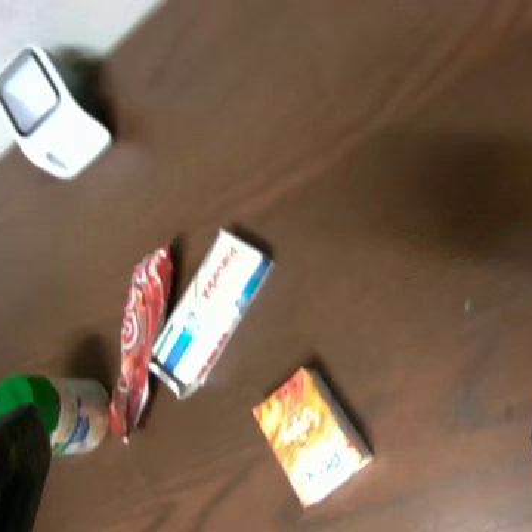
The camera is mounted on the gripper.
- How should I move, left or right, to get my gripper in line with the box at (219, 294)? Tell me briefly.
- Left, that's it.
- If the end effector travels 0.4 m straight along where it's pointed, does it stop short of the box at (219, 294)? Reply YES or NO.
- NO
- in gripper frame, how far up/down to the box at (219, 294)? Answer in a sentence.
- It's 0.108 m down in the gripper's frame.
